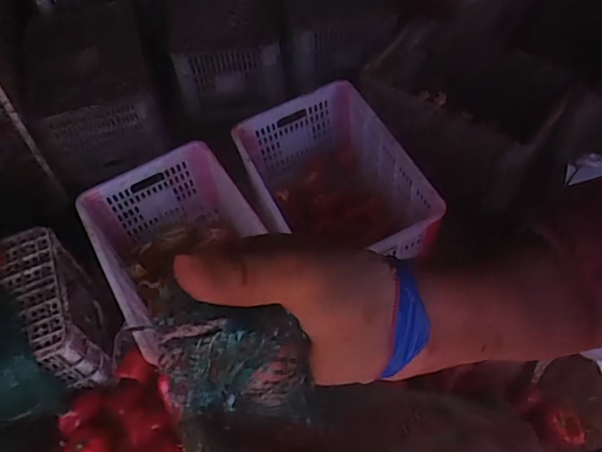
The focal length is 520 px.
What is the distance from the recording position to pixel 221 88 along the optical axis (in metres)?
1.732

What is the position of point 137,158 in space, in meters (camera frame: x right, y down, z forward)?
(-0.526, -0.217, 1.676)

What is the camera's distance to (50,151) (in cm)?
161.8

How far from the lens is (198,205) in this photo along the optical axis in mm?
1501

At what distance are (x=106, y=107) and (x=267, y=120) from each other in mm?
473

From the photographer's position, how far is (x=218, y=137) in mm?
1739

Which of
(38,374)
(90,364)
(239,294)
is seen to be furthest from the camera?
(90,364)

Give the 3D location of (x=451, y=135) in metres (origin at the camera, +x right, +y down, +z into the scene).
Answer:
(0.444, -0.267, 1.534)

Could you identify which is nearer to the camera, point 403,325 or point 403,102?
point 403,325

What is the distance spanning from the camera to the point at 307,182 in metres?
1.598

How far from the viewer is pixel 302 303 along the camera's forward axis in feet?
0.821

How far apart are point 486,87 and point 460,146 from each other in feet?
0.812

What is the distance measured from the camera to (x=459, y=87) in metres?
1.616

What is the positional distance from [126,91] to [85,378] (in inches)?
32.36

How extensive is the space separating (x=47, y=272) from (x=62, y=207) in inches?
17.37

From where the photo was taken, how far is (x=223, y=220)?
1554 mm

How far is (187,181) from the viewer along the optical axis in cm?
142.6

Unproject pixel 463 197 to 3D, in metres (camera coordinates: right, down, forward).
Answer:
(0.478, -0.083, 1.531)

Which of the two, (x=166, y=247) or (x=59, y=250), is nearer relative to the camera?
(x=59, y=250)

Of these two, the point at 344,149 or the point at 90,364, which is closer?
the point at 90,364

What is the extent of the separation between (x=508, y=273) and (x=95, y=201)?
116.8 centimetres

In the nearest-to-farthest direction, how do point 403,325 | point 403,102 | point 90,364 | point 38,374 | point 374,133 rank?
point 403,325, point 38,374, point 90,364, point 374,133, point 403,102

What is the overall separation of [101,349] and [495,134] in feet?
3.986
